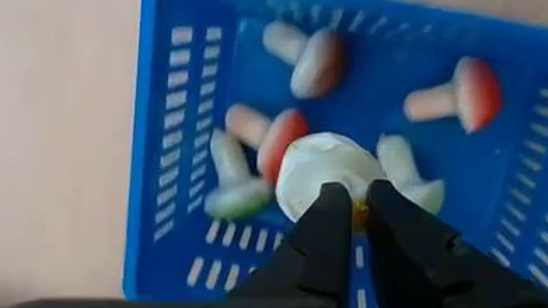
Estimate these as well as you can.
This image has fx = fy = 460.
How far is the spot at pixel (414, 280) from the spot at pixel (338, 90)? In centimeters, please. About 12.4 centimeters.
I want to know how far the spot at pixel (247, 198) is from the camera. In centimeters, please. About 17.5 centimeters.
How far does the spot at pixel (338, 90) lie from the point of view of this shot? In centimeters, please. About 18.4 centimeters.
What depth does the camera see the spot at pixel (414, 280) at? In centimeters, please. About 6.8 centimeters.
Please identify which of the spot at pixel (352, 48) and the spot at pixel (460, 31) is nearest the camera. The spot at pixel (460, 31).
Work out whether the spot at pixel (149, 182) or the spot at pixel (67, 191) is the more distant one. The spot at pixel (67, 191).
